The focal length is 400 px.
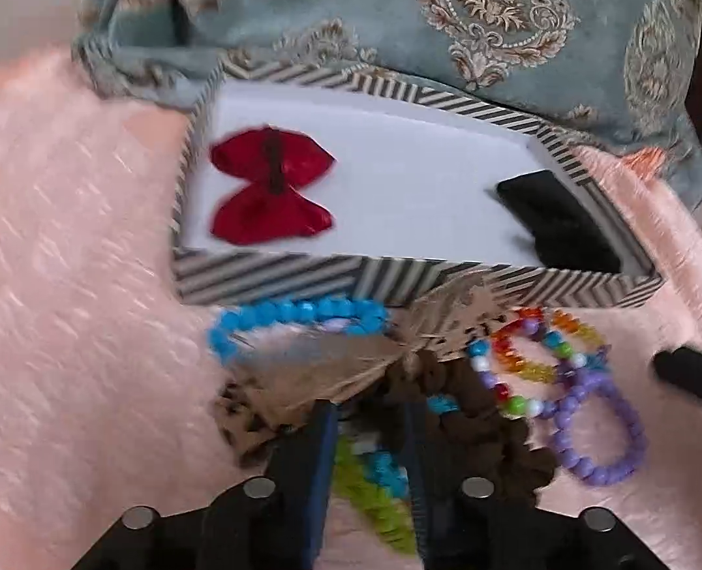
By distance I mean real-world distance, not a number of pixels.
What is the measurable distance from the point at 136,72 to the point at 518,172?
1.254 ft

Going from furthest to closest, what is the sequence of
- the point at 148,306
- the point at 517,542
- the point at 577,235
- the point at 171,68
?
the point at 171,68, the point at 577,235, the point at 148,306, the point at 517,542

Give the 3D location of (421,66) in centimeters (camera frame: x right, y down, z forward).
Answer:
(7.3, -24.1, 38.8)

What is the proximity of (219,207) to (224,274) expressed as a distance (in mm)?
56

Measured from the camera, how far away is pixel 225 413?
0.132 metres

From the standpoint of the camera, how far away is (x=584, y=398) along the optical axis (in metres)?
0.183

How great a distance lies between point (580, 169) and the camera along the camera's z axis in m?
0.328

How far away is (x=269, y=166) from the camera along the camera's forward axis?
0.226 meters

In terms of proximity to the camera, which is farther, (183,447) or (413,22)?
(413,22)

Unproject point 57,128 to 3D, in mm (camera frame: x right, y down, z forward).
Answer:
(-253, -138, 257)

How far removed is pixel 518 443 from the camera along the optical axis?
132 millimetres

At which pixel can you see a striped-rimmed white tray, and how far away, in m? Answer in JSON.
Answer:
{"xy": [413, 278], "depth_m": 0.183}

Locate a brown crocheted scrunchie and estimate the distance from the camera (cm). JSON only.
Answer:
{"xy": [478, 425], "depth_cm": 13.4}

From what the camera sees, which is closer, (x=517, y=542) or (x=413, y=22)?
(x=517, y=542)

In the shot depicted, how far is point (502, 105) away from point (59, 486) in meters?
0.530

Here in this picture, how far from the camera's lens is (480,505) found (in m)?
0.065

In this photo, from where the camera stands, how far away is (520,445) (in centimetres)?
13.2

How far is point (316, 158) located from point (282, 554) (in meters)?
0.228

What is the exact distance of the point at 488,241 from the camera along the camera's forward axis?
0.259 metres
